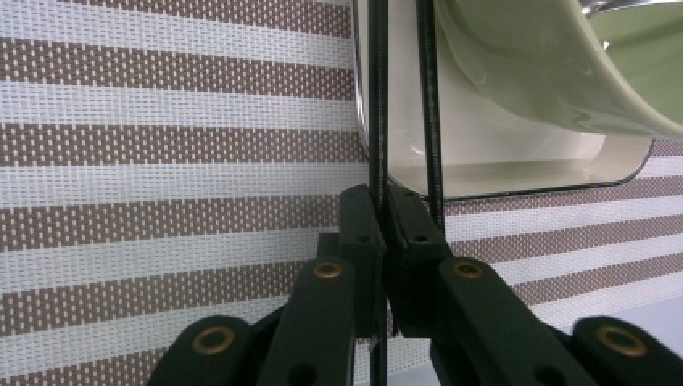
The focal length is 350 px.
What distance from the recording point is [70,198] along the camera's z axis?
9.8cm

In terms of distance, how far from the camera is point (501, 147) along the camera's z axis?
15.0 cm

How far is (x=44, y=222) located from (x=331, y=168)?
0.281 feet

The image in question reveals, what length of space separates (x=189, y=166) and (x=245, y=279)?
4.1 centimetres

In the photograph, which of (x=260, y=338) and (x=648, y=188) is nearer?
(x=260, y=338)

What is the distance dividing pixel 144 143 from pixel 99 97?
0.017 metres

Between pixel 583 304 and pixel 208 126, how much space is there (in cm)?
19.6

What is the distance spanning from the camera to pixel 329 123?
4.92 inches

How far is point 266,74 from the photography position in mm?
116

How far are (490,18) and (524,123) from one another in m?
0.075

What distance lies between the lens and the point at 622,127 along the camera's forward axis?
0.302 ft

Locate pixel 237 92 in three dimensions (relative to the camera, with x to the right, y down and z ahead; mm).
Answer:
(-34, -33, 113)

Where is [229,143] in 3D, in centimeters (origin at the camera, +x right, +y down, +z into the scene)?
(-3.6, -1.6, 11.3)

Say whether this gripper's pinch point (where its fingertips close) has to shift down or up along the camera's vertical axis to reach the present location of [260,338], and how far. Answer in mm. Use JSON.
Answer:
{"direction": "down", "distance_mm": 19}

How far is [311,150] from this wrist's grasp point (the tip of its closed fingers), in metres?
0.032

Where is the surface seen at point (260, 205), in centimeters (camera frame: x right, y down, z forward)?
(-2.7, 0.4, 11.7)

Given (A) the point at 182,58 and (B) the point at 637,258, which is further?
(B) the point at 637,258

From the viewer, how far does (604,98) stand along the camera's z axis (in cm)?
8.3

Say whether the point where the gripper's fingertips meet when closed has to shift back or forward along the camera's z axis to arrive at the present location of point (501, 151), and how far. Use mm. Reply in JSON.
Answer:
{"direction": "forward", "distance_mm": 37}

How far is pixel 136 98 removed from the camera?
10.3 cm

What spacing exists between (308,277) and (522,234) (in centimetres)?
12.8

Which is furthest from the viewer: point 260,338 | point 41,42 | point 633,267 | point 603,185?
point 633,267

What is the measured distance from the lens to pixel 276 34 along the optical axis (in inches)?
4.62

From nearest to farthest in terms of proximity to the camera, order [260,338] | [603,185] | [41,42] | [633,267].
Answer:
[260,338], [41,42], [603,185], [633,267]

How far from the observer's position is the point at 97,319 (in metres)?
0.101

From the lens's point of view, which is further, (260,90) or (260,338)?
(260,90)

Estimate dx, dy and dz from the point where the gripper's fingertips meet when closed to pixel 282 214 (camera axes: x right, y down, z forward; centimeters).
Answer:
(-3.0, 0.0, 0.6)
